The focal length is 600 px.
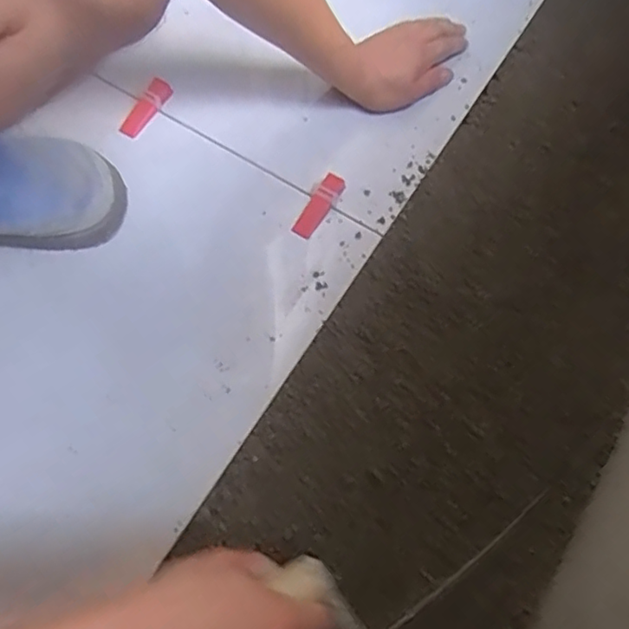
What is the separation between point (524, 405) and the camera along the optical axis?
548 millimetres

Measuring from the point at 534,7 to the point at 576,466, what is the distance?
532 mm

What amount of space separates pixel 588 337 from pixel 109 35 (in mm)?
487

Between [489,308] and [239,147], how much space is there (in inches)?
12.14

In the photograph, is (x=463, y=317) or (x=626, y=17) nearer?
(x=463, y=317)

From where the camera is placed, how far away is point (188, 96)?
0.665 metres

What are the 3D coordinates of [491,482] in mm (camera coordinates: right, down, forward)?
(153, 145, 520)

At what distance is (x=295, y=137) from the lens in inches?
25.31

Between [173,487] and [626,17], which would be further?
[626,17]

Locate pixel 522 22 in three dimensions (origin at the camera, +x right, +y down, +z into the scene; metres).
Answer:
(0.245, -0.343, 0.705)

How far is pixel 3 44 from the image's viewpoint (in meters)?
0.298

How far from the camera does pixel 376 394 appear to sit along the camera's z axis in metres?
0.543

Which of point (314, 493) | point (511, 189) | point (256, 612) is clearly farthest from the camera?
point (511, 189)

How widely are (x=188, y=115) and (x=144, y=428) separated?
34.2 centimetres

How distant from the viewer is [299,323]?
564mm

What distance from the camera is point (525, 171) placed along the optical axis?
0.653 m

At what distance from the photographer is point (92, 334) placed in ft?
1.807

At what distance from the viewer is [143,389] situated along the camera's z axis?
1.756 feet

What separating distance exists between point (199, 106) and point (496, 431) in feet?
1.514

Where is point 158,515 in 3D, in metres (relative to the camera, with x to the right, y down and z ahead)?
(-0.131, 0.168, 0.504)

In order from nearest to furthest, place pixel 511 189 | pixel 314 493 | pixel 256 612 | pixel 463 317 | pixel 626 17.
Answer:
pixel 256 612, pixel 314 493, pixel 463 317, pixel 511 189, pixel 626 17

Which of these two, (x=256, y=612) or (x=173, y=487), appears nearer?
(x=256, y=612)

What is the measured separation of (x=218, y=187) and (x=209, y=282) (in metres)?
0.110
